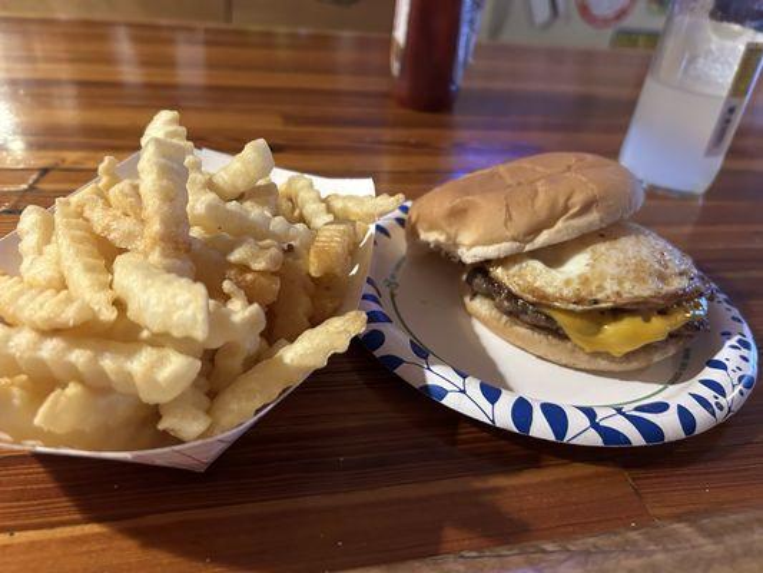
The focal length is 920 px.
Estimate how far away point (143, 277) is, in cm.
29.6
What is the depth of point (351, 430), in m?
0.364
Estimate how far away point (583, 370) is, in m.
0.420
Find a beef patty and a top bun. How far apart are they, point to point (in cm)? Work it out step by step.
Beef patty: pixel (533, 313), depth ≈ 42.5 cm
Top bun: pixel (526, 205), depth ≈ 43.2 cm
Difference in the image plane ≈ 5.0 cm
Depth difference = 43.2 − 42.5 = 0.7 cm
Straight-line distance = √(difference in the image plane² + depth difference²) = √(5.0² + 0.7²) = 5.0 cm
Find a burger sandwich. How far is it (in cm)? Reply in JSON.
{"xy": [566, 262], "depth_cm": 43.1}
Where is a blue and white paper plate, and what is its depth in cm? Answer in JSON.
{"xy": [530, 380], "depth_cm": 41.0}
